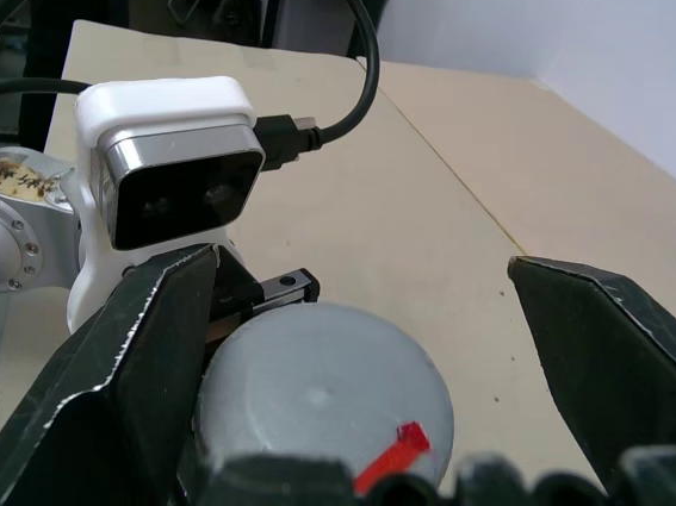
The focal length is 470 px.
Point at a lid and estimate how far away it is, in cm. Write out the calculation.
Pixel: (326, 380)
Edge pixels: (204, 378), (449, 401)
Span in pixels = √((449 − 204)² + (401 − 378)²) = 246 px
Actual span ≈ 4.7 cm
Distance from the camera = focal length × actual span / span in pixels = 470 × 4.7 / 246 = 9.0 cm
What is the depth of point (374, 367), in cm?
9.3
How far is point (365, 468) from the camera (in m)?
0.077
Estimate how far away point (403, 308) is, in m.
0.325
